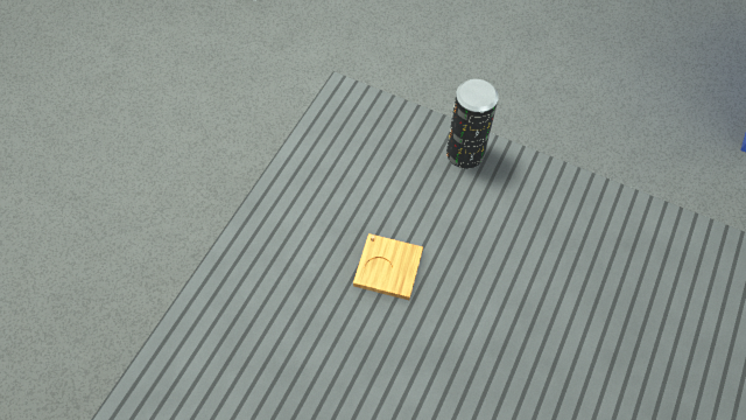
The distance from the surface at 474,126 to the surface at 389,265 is 20.7 cm.
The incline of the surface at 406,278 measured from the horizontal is 1°.
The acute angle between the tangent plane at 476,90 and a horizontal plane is 0°.
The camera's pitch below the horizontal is 59°.
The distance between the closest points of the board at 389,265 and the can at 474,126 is 13.9 cm.
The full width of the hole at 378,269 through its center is 3.7 cm.
